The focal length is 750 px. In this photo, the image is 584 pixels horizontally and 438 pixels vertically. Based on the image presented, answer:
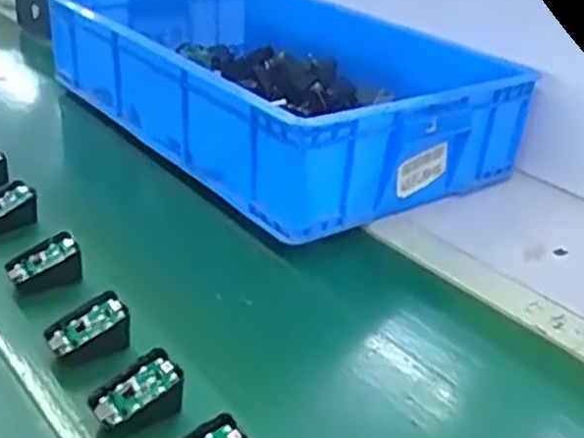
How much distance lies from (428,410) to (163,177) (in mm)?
725

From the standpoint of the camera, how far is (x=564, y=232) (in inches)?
34.18

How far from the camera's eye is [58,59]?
120.9 centimetres

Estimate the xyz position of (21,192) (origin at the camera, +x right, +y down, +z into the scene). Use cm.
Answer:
(-29.8, -2.9, 81.8)

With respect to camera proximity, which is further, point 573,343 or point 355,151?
point 355,151

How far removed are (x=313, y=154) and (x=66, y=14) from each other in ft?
1.87

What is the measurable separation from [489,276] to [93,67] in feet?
2.18

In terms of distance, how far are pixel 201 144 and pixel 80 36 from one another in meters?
0.35

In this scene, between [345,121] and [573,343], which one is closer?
[573,343]

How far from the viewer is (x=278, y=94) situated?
3.609 ft

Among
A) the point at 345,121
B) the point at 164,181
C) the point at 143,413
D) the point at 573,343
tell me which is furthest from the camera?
the point at 164,181

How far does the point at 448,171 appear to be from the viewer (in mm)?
905

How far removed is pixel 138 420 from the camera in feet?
1.83

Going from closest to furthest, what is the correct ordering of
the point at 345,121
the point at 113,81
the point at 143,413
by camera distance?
1. the point at 143,413
2. the point at 345,121
3. the point at 113,81

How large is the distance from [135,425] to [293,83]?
2.161 ft

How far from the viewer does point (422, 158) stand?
0.88 m

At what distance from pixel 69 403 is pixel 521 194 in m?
0.62

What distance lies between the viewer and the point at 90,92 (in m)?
1.16

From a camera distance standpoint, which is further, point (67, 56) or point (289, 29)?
point (289, 29)

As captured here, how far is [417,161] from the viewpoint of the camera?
87.4 centimetres

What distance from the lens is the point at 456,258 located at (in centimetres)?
83.1

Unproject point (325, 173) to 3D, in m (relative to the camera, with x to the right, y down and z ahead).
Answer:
(0.035, -0.047, 0.770)

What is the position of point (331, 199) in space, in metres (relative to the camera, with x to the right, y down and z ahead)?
(0.042, -0.020, 0.790)
